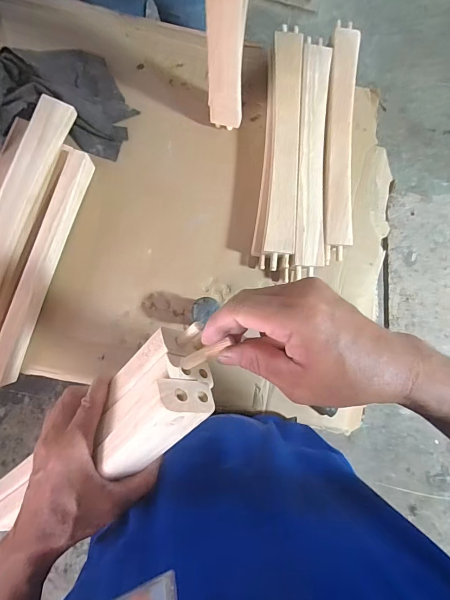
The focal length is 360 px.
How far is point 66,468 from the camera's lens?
316mm

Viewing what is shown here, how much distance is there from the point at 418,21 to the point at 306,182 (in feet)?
5.056

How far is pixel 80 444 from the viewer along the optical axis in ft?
1.068

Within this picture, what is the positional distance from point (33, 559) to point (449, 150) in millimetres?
1854

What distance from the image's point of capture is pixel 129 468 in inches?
12.56

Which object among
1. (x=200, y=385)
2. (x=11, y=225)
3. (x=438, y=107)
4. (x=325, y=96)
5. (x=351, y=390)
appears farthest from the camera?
(x=438, y=107)

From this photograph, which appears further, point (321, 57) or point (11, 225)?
point (321, 57)

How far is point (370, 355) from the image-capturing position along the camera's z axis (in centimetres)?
23.6

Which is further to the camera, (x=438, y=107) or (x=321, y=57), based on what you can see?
(x=438, y=107)

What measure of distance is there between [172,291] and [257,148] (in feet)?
0.960

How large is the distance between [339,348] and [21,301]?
1.595 ft

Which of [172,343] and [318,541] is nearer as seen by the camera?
[318,541]

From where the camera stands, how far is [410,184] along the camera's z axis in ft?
4.865

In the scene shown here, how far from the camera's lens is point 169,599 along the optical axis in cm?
21.0

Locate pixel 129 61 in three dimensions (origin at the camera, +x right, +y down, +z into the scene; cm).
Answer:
(-16.5, -41.4, 62.8)

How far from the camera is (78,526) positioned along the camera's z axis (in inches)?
12.45

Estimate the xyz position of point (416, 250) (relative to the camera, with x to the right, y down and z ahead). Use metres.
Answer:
(0.414, -0.106, 0.780)

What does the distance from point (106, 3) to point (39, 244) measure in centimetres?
55.8

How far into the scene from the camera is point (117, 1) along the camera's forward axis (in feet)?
2.414

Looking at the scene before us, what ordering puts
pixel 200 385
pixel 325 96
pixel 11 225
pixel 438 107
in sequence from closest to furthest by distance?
pixel 200 385, pixel 11 225, pixel 325 96, pixel 438 107

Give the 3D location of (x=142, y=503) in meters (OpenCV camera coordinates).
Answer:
(-0.076, 0.186, 0.332)

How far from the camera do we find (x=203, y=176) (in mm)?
624

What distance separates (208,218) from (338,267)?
241 millimetres
